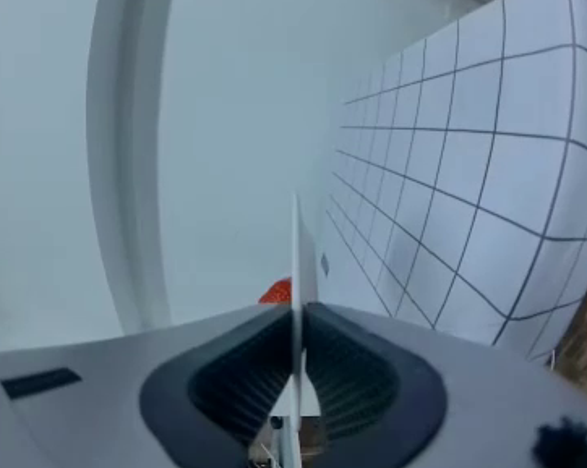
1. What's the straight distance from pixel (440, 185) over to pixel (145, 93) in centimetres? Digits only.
80.1
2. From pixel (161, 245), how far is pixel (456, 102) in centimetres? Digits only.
94.0
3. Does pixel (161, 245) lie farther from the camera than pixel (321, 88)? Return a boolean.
True
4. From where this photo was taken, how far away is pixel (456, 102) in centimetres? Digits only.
20.3
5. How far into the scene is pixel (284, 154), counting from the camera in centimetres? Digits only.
71.4
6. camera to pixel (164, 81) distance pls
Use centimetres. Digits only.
58.4
